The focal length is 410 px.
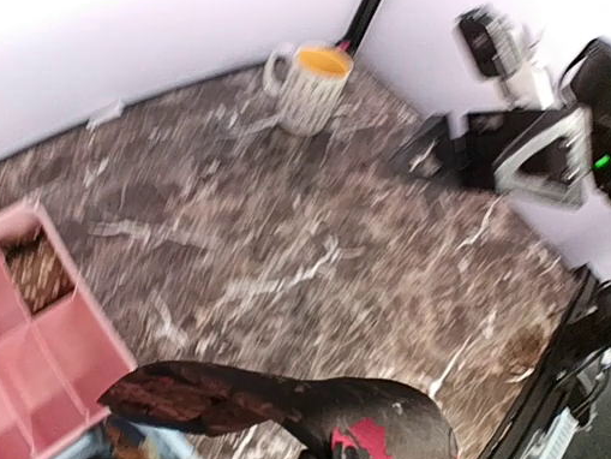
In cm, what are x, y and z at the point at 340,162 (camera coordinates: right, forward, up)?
(5.5, 64.6, 10.5)

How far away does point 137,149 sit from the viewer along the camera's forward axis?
0.548 meters

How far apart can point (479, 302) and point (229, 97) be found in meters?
0.515

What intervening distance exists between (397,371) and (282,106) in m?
0.431

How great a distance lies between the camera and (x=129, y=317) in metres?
0.422

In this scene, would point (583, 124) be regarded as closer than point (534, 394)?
Yes

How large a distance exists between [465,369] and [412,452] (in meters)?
0.456

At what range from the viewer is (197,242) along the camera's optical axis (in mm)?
500

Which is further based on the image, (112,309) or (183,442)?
(112,309)

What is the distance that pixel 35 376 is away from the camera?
347 mm

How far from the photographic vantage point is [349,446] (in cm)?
8.6

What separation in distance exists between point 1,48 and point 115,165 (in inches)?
8.98

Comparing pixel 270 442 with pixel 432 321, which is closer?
pixel 270 442

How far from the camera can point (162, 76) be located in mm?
623

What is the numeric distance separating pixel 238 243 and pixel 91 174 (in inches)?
8.85

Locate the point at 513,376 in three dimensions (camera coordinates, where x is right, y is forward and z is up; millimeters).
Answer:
(301, 519, -212)

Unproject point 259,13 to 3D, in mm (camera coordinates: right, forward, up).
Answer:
(-83, 664, 383)

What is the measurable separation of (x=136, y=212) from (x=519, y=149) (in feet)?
1.449

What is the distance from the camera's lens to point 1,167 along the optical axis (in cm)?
46.5

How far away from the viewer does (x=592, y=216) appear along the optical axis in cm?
68.7

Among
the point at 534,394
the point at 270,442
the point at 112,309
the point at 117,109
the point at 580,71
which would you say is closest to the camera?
the point at 580,71

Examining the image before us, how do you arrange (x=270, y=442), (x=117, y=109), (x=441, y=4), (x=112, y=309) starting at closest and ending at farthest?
(x=270, y=442)
(x=112, y=309)
(x=117, y=109)
(x=441, y=4)

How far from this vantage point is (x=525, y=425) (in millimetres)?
478
